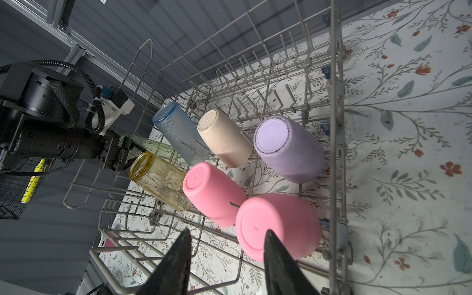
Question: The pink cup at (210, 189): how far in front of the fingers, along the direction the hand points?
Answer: Around 131 mm

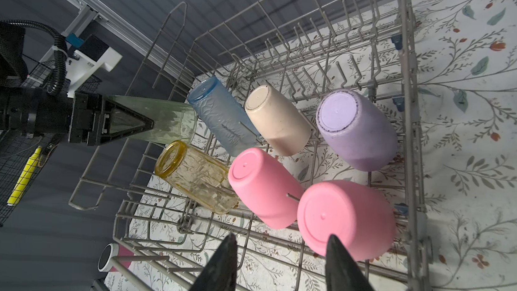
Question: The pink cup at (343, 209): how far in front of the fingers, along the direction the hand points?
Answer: Around 68 mm

